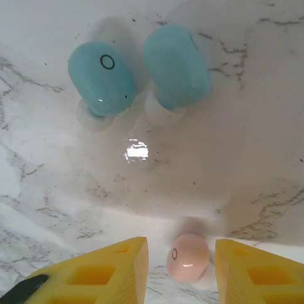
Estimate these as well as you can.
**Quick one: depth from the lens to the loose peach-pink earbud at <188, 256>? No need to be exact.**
10 cm.

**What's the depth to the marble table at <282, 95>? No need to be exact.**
7 cm.

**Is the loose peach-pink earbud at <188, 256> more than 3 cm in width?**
No.

